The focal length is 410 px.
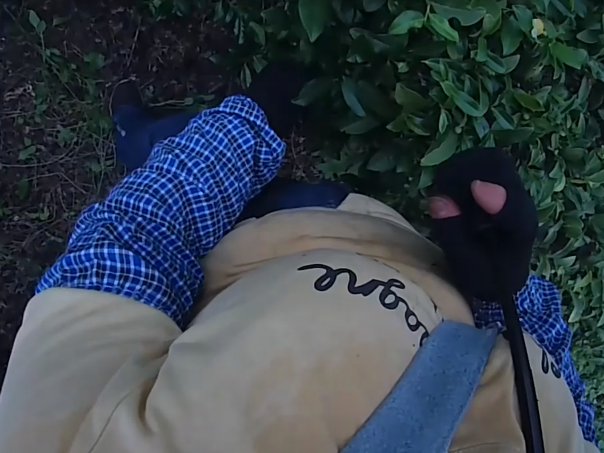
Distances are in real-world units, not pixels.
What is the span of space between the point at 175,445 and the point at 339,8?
390 mm

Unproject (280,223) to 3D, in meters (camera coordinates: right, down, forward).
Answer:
(-0.017, -0.002, 0.331)

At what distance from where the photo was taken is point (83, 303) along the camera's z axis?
0.202m

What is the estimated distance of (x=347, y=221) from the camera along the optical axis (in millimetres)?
336

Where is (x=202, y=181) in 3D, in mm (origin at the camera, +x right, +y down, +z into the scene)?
(-81, -37, 325)

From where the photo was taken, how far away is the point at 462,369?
20.6 centimetres

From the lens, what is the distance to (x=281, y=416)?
0.505 feet

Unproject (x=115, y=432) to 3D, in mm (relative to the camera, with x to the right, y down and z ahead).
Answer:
(-67, 78, 126)

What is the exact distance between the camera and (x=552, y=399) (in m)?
0.196

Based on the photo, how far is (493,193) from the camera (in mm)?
239

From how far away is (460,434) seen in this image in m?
0.174

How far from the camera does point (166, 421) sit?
5.26 inches

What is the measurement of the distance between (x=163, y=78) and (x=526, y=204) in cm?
98.6

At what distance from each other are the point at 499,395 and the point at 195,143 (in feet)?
0.964

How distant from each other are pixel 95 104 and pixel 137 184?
854 millimetres

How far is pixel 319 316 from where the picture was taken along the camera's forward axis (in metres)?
0.187

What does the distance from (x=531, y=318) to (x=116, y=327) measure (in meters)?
0.308
